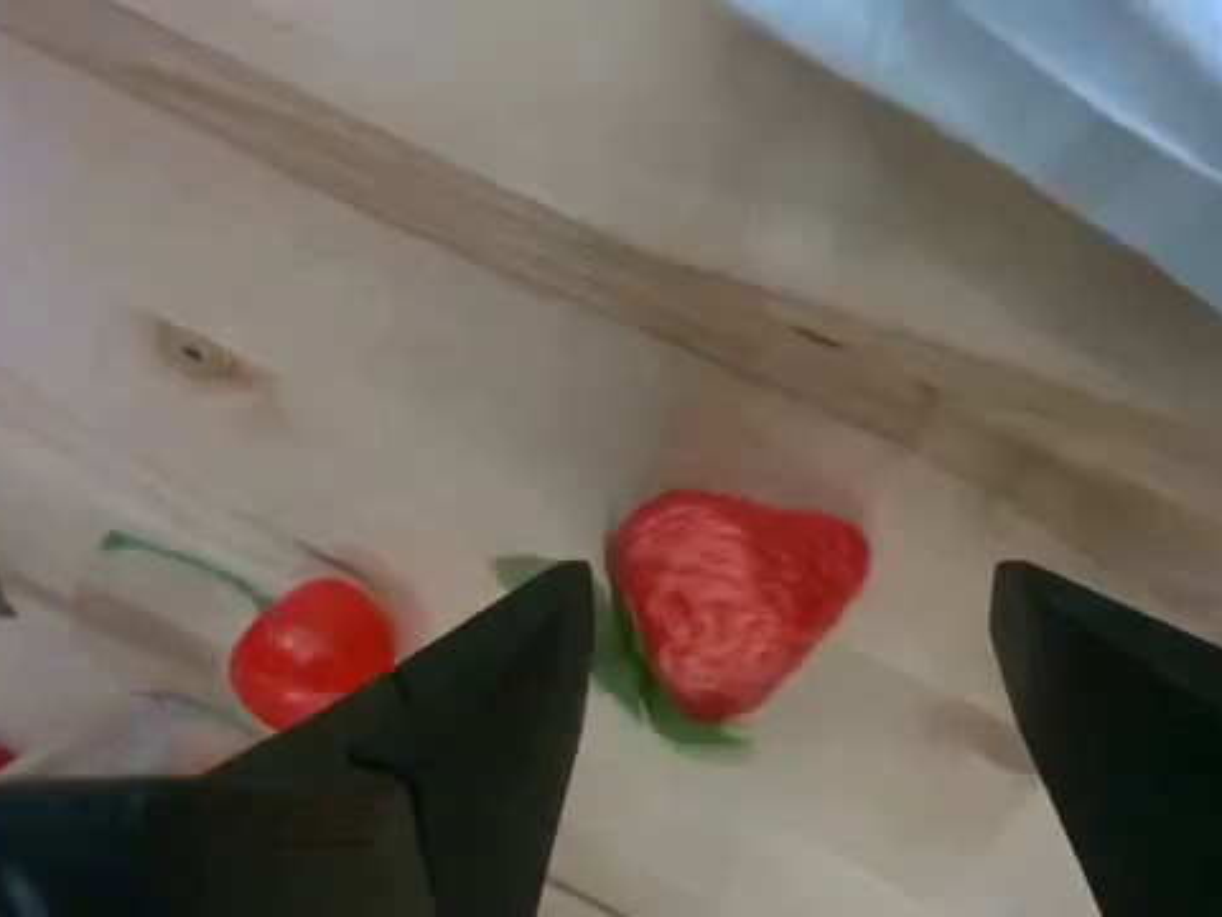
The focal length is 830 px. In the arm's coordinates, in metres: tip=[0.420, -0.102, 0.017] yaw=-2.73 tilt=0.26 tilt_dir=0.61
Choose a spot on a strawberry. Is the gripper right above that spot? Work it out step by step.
Strawberry: pixel (726, 599)
Where the gripper would land: (819, 586)
Gap right in the image ≈ -0.011 m
Gap up in the image ≈ 0.000 m
Image right, in the arm's axes = (cos(yaw), sin(yaw)) = (cos(-2.73), sin(-2.73)) = (-0.916, -0.400)
Image up, in the arm's axes = (-sin(yaw), cos(yaw)) = (0.400, -0.916)
Move = gap right × image right + gap up × image up = -0.011 × (-0.916, -0.400) + 0.000 × (0.400, -0.916) = (0.010, 0.004) m
Target = tip + move = (0.420, -0.102) + (0.010, 0.004) = (0.430, -0.098) m
Distance to move = √(0.010² + 0.004²) = 0.011 m
Lined up (within 0.02 m)? 0.011 < 0.02, so yes
